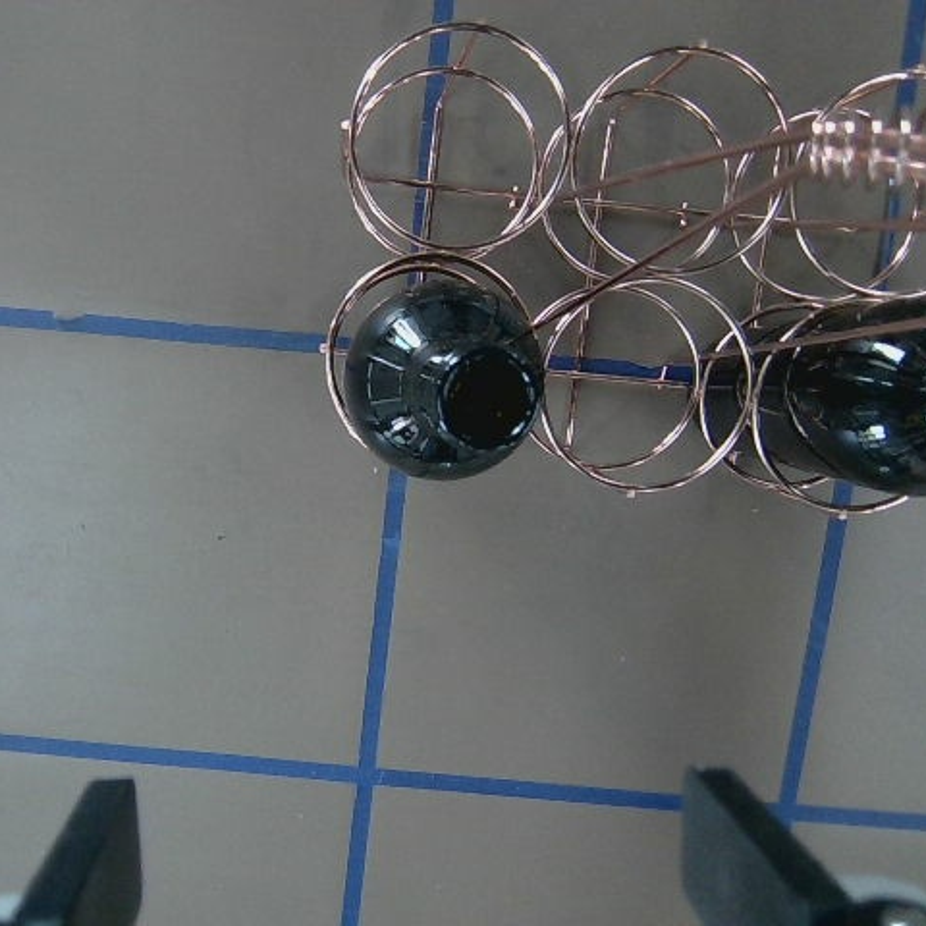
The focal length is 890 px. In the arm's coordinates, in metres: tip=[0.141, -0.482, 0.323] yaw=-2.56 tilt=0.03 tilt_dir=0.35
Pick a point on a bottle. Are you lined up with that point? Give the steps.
Bottle: pixel (442, 384)
Where the gripper would land: (377, 517)
Offset right in the picture ≈ 0.013 m
Offset up in the picture ≈ 0.073 m
Picture right, in the arm's axes = (cos(yaw), sin(yaw)) = (cos(-2.56), sin(-2.56)) = (-0.836, -0.549)
Picture up, in the arm's axes = (-sin(yaw), cos(yaw)) = (0.549, -0.836)
Move = offset right × picture right + offset up × picture up = 0.013 × (-0.836, -0.549) + 0.073 × (0.549, -0.836) = (0.029, -0.068) m
Goal = tip + move = (0.141, -0.482) + (0.029, -0.068) = (0.170, -0.550) m
Length of the move = √(0.029² + (-0.068)²) = 0.074 m
Lined up (within 0.02 m)? 0.074 ≥ 0.02, so no
